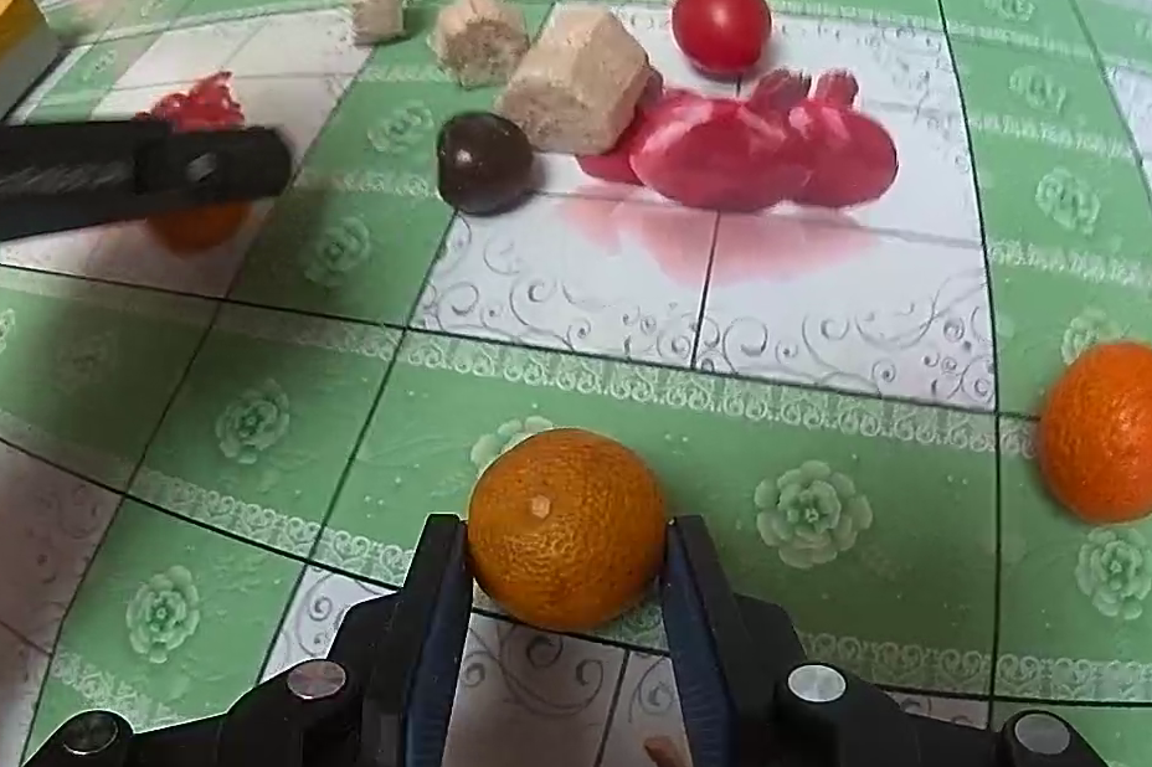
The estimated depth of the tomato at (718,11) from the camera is 7.6 in.
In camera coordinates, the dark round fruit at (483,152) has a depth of 7.1 in.
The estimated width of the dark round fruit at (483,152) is 0.9 in.
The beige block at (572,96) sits 7.1 in from the camera.
